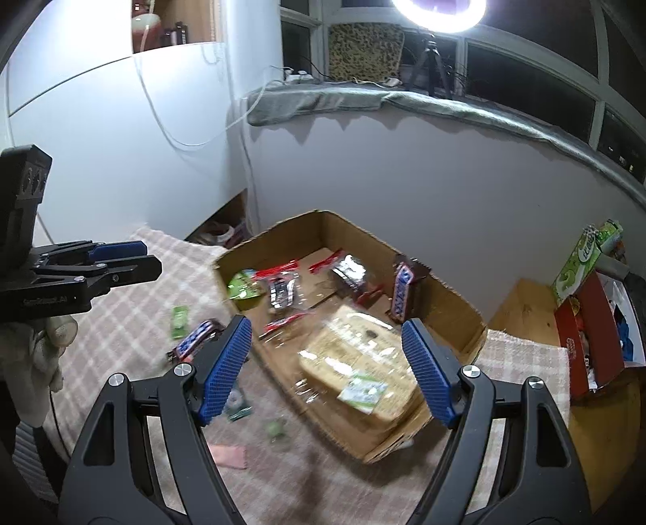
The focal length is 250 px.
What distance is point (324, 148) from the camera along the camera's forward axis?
2.064 ft

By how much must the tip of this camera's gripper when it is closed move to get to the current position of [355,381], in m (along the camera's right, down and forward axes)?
(0.025, 0.067, 0.056)

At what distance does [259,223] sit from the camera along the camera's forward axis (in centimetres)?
92.0

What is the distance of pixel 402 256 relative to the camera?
0.823ft

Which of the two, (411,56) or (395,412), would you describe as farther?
(411,56)

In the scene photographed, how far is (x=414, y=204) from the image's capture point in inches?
24.54

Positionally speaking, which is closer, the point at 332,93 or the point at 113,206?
the point at 113,206

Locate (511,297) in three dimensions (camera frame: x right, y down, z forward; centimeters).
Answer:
(60.7, 13.5, 63.2)

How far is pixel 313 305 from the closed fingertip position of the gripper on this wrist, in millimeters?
160

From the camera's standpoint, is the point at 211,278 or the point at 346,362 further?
the point at 211,278

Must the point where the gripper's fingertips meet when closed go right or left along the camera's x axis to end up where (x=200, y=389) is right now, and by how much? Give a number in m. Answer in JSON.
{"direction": "left", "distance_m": 0.041}

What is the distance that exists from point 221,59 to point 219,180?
385 mm

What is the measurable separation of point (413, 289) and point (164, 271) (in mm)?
362

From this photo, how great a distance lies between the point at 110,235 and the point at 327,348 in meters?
0.521

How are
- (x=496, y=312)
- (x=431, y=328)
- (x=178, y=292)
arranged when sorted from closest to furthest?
(x=431, y=328), (x=178, y=292), (x=496, y=312)

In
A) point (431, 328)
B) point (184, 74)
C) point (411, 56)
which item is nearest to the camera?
point (431, 328)

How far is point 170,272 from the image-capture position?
1.119 feet

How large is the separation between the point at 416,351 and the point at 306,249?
0.873 feet

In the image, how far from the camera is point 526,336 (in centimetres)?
48.0

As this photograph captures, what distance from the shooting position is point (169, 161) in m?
0.502

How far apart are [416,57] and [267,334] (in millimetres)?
1231

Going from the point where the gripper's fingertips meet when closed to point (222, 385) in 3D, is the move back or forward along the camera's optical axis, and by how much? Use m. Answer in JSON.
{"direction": "back", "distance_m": 0.054}

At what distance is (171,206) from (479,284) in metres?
0.928

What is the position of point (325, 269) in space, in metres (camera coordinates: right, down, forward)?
(0.002, 0.018, 0.323)

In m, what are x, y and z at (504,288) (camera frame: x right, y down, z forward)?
(0.585, 0.105, 0.648)

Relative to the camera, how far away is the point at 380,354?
200mm

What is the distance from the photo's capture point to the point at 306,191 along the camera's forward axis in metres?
0.742
